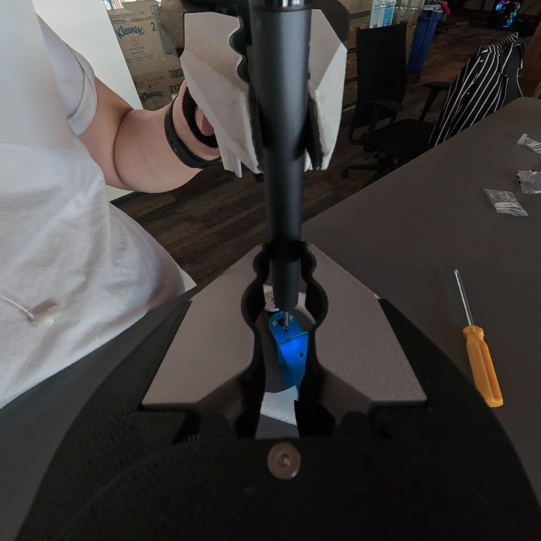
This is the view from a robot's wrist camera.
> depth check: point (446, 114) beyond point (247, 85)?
Yes
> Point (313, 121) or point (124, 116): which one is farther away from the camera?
point (124, 116)
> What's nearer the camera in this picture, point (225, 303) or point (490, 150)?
point (225, 303)
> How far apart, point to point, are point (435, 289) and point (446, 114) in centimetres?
160.8
